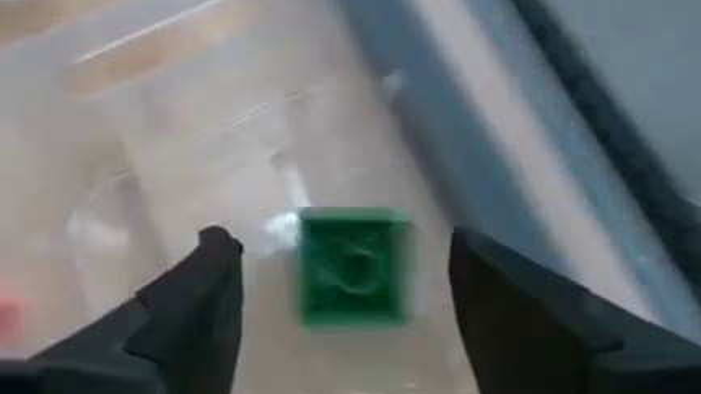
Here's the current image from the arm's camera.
Q1. the small green block, width
A1. 3.2 centimeters

Q2. From the camera, how far is the small green block?
A2. 15.6 centimeters

